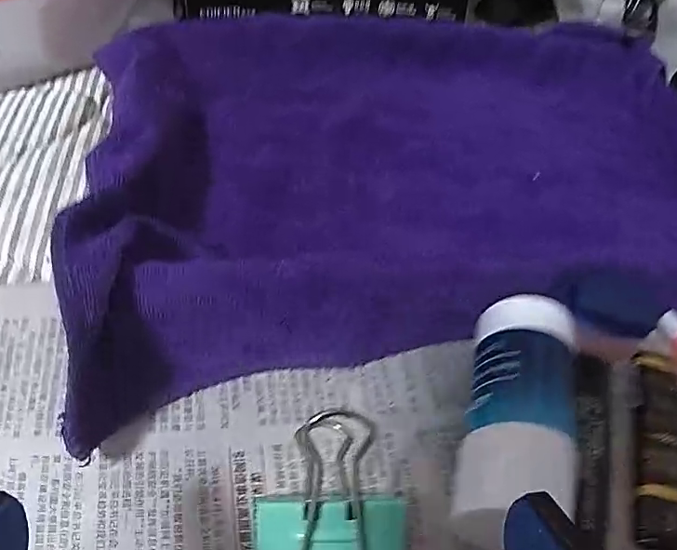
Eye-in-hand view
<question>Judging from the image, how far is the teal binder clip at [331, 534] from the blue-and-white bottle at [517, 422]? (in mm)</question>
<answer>59 millimetres</answer>
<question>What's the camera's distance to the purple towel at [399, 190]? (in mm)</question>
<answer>256 millimetres</answer>
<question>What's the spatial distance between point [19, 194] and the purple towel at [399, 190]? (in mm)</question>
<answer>184 millimetres</answer>
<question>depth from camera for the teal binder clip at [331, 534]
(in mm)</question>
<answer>140 millimetres</answer>
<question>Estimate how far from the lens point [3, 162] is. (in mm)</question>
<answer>268 millimetres</answer>
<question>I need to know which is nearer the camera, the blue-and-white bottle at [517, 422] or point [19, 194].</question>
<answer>the blue-and-white bottle at [517, 422]</answer>
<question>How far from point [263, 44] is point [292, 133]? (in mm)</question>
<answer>73 millimetres</answer>
